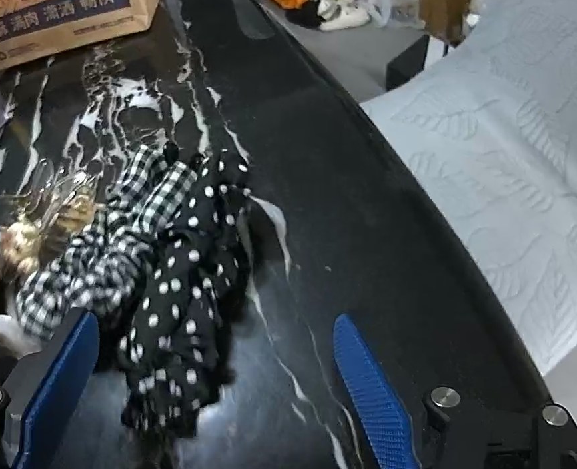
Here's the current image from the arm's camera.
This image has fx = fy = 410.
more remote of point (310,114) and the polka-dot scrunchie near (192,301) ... point (310,114)
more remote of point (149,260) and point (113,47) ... point (113,47)
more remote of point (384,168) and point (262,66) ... point (262,66)
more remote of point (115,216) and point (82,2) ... point (82,2)
